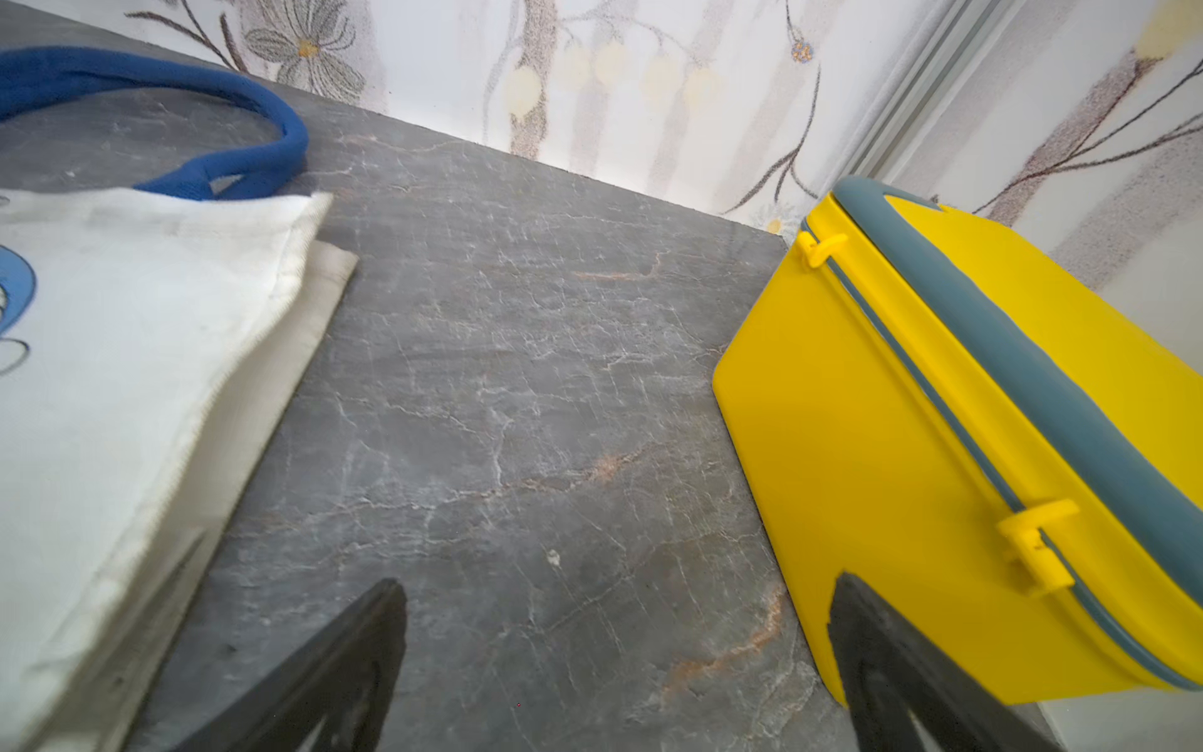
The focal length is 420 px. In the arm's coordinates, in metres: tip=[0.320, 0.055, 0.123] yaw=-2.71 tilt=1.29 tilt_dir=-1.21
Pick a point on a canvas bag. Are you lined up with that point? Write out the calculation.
Canvas bag: at (169, 296)
Spot straight below the gripper: (539, 711)
Offset right in the picture ≈ -0.199 m
Offset up in the picture ≈ 0.128 m
Picture right, in the arm's axes = (cos(yaw), sin(yaw)) = (cos(-2.71), sin(-2.71)) = (-0.908, -0.418)
Picture up, in the arm's axes = (-sin(yaw), cos(yaw)) = (0.418, -0.908)
Move = offset right × picture right + offset up × picture up = -0.199 × (-0.908, -0.418) + 0.128 × (0.418, -0.908) = (0.234, -0.033) m
New position = tip + move = (0.320, 0.055) + (0.234, -0.033) = (0.554, 0.022) m
Length of the move = √(0.234² + (-0.033)²) = 0.236 m
Lined up (within 0.02 m)? 0.236 ≥ 0.02, so no
